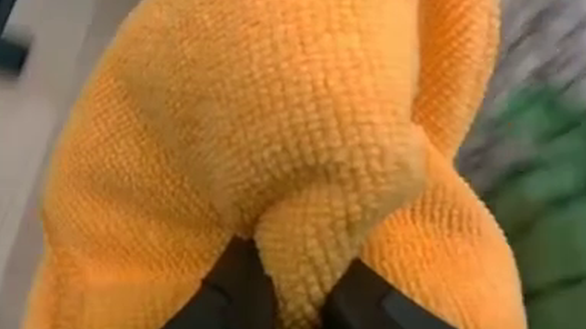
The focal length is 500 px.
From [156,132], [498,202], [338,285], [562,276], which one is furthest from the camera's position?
[498,202]

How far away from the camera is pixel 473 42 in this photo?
0.10 meters

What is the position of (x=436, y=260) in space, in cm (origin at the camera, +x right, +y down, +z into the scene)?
(2.6, 1.8, 9.5)

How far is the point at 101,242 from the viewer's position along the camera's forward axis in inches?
4.07

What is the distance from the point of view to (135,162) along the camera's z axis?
0.10 metres

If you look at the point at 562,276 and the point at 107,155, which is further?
the point at 562,276

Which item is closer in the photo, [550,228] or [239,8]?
[239,8]

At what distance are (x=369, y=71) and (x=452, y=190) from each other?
3.2 centimetres

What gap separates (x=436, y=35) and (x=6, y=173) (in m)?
0.21

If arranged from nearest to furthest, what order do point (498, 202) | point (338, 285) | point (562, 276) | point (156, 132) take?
point (338, 285) < point (156, 132) < point (562, 276) < point (498, 202)

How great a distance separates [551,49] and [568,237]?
238mm

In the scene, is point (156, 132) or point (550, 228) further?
point (550, 228)

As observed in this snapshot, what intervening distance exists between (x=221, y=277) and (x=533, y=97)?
0.694ft

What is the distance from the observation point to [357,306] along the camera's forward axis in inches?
2.75

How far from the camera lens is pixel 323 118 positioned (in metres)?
0.08

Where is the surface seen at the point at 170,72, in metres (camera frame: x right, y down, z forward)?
(-0.023, -0.017, 0.092)

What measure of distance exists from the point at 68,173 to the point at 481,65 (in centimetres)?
9.1

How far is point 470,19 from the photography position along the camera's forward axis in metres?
0.10

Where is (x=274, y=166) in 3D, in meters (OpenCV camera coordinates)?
(-0.003, 0.000, 0.081)

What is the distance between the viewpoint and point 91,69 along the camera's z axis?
265 millimetres

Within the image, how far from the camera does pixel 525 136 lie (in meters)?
0.23

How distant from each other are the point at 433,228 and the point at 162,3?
2.68 inches

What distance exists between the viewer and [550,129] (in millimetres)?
236
